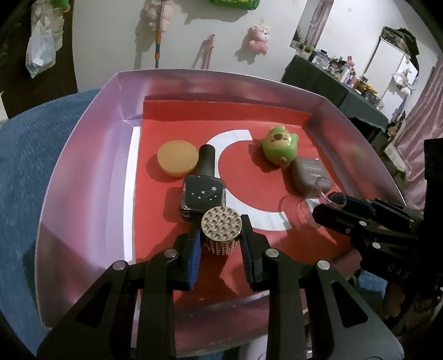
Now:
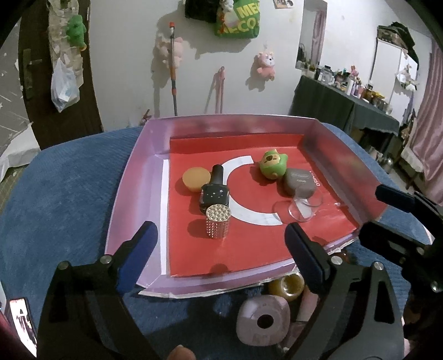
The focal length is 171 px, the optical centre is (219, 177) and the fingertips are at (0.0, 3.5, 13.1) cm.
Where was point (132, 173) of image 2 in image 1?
[86, 143]
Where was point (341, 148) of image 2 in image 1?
[354, 136]
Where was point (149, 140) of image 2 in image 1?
[116, 99]
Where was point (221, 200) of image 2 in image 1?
[216, 203]
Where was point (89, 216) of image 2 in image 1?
[37, 205]
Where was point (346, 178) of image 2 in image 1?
[351, 171]
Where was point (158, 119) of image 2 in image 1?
[130, 72]
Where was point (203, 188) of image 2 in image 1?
[186, 181]
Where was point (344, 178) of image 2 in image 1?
[348, 170]
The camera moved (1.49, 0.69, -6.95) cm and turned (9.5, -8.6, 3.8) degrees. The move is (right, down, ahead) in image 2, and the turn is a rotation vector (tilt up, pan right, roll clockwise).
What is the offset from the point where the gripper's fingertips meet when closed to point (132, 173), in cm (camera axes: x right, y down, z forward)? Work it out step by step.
In image 1: (86, 143)
Lens distortion: too large to triangulate
Depth by eye ≈ 17.1 cm
Right of the camera ≈ -9.6 cm
Down from the camera ≈ -0.4 cm
Offset = (right, down, depth) - fingertips = (-9.6, -0.4, 17.1) - (0.0, 3.5, 13.1) = (-9.6, -3.9, 4.0) cm
Is that point where the fingertips would close? no
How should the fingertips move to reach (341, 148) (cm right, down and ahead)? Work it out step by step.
In image 1: (354, 136)
Lens distortion: too large to triangulate
Depth by eye ≈ 23.6 cm
Right of the camera ≈ 20.9 cm
Down from the camera ≈ -4.9 cm
Offset = (right, down, depth) - fingertips = (20.9, -4.9, 23.6) - (0.0, 3.5, 13.1) = (20.9, -8.4, 10.5) cm
Is that point where the fingertips would close? no
